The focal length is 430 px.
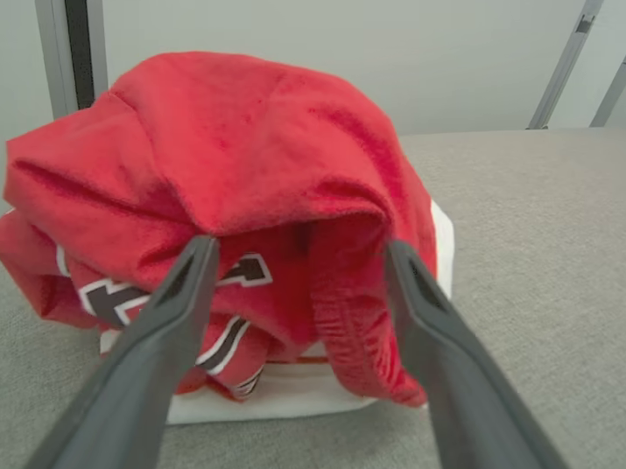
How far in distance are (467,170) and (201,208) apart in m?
0.362

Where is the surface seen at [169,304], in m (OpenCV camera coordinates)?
(-0.028, 0.014, 0.083)

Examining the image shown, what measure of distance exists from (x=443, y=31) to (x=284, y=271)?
0.826m

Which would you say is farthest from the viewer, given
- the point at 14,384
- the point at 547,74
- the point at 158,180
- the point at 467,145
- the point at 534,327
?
the point at 547,74

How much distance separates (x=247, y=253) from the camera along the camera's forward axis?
0.133 metres

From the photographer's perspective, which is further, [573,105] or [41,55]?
[573,105]

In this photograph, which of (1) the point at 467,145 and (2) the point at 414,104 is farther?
(2) the point at 414,104

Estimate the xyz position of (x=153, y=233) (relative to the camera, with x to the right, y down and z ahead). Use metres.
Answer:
(-0.047, 0.000, 0.125)

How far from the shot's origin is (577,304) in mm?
277

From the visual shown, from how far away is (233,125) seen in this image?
0.143 m

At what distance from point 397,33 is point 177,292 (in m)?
0.798

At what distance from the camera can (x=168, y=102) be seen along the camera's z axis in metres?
0.148

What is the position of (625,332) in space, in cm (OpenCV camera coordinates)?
(19.3, 6.1, 26.3)

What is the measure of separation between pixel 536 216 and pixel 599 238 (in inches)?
2.02

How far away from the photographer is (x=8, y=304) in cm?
24.0

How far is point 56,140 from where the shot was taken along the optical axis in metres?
0.132

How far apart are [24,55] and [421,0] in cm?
63.2

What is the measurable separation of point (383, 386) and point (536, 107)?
1.176 m

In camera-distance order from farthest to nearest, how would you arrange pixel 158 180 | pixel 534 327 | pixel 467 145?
pixel 467 145 > pixel 534 327 > pixel 158 180

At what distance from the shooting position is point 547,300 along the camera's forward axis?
27.4cm

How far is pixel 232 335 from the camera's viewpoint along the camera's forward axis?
0.142 m

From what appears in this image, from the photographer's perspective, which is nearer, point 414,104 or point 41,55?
point 41,55

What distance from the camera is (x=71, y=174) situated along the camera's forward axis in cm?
12.3
